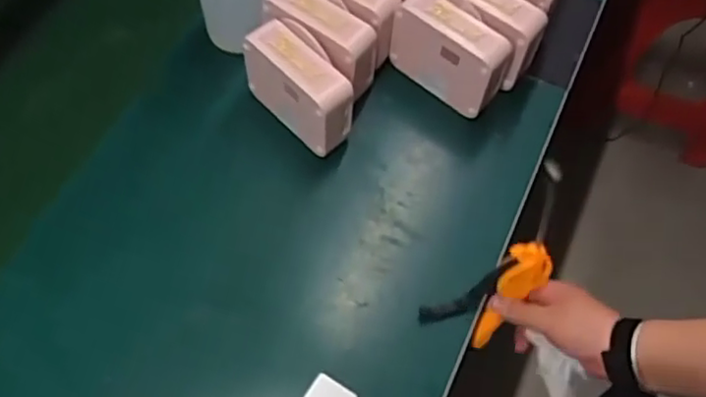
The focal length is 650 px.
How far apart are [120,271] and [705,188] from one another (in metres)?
1.288

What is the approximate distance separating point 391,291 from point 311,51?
0.254m

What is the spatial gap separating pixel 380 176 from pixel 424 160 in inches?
2.07

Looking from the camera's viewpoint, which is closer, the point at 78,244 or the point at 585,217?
the point at 78,244

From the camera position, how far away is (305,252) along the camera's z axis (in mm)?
681

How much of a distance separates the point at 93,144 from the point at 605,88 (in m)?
0.984

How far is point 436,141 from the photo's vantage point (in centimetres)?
73.6

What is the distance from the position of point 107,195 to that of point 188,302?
0.148m

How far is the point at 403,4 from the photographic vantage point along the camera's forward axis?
0.676m

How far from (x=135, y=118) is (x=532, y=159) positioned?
0.447 meters

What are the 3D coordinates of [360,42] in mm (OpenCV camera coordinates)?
(7, -157, 657)

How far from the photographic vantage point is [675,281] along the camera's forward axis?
5.039 ft

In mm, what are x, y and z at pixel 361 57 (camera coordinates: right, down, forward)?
(8, -143, 662)

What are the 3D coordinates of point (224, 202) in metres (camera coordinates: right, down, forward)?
(-0.136, 0.005, 0.691)

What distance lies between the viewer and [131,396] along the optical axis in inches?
24.23

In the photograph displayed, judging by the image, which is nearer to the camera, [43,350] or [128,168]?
[43,350]

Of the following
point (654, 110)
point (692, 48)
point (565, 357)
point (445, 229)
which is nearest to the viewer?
point (565, 357)

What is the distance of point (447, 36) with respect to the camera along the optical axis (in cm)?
66.1

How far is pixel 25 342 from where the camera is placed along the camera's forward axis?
2.073 feet

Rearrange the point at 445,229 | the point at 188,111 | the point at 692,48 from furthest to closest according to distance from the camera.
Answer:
the point at 692,48, the point at 188,111, the point at 445,229

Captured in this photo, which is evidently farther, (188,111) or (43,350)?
(188,111)

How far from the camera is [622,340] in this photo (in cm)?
55.9

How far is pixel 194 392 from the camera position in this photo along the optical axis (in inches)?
24.67
